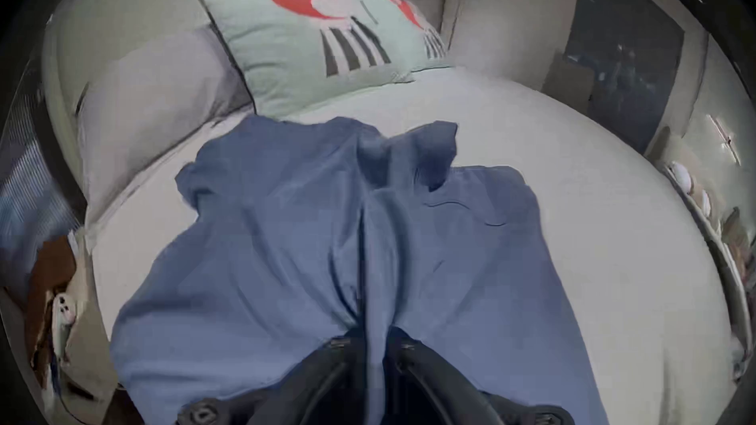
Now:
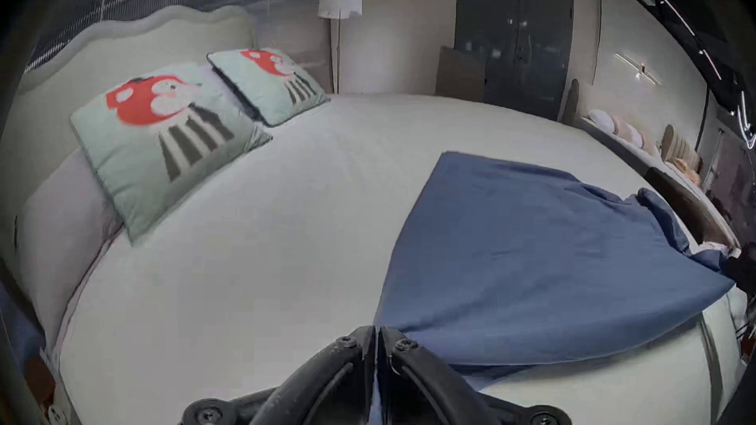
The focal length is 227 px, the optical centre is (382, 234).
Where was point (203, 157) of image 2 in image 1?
[361, 69]
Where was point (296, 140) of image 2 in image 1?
[443, 89]
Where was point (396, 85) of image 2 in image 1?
[504, 74]
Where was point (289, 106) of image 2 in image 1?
[425, 58]
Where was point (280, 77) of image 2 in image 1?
[418, 28]
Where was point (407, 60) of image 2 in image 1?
[517, 53]
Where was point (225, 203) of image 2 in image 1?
[392, 115]
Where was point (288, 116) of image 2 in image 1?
[422, 67]
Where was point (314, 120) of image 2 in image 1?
[449, 78]
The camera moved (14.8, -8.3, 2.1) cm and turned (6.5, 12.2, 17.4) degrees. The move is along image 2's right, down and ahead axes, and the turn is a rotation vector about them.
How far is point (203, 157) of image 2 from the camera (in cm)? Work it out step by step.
In image 1: (361, 69)
Lens distortion: too large to triangulate
Depth by eye: about 33.3 cm
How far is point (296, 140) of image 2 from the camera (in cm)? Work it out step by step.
In image 1: (443, 89)
Lens distortion: too large to triangulate
Depth by eye: about 49.3 cm
